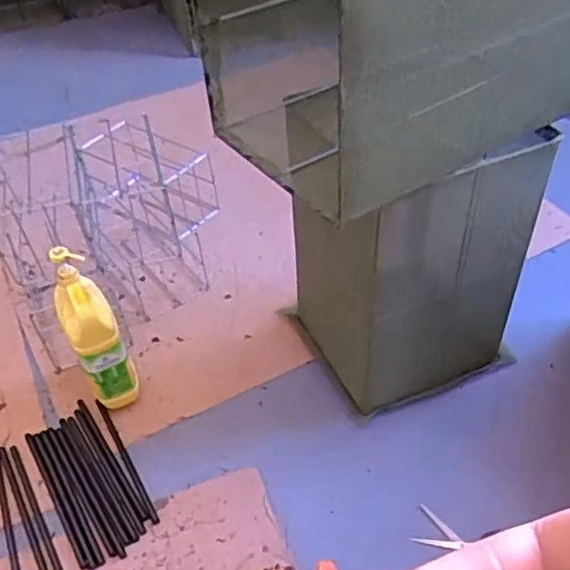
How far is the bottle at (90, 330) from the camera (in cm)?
100.7
